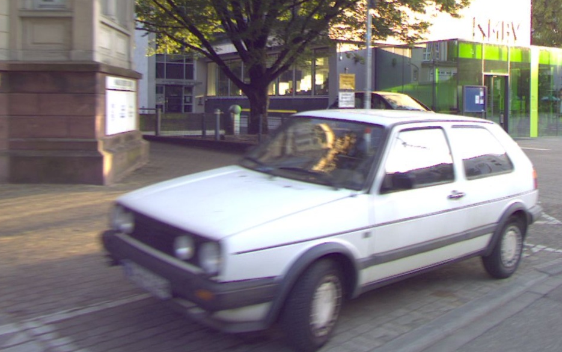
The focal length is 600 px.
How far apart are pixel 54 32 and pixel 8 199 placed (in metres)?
2.83

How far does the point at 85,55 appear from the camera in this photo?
360 inches

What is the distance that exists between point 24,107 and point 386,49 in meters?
20.0

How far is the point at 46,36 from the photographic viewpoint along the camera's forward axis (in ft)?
30.1

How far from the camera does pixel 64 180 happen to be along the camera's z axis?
9121 millimetres

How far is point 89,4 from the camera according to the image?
905 cm

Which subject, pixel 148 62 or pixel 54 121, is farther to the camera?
pixel 148 62

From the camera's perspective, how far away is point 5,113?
914 centimetres

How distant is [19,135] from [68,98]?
2.99ft

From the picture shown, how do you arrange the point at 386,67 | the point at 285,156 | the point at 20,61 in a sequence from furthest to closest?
the point at 386,67 > the point at 20,61 > the point at 285,156

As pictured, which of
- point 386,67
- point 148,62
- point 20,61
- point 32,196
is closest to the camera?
point 32,196

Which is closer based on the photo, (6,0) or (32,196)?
(32,196)

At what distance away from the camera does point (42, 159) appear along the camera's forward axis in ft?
29.8

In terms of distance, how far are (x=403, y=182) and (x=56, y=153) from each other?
600cm

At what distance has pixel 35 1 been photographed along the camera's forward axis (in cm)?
936

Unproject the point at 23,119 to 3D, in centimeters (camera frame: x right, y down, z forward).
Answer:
(-392, -85, 918)

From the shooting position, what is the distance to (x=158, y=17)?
769 inches

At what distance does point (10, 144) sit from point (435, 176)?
6.89 m

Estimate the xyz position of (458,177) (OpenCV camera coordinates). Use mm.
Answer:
(1400, 7, 4704)

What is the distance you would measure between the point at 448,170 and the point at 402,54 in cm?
2169

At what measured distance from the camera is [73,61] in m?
9.03

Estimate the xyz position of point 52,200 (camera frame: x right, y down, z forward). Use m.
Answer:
(-2.92, 0.28, 7.81)

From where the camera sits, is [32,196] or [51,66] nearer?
[32,196]
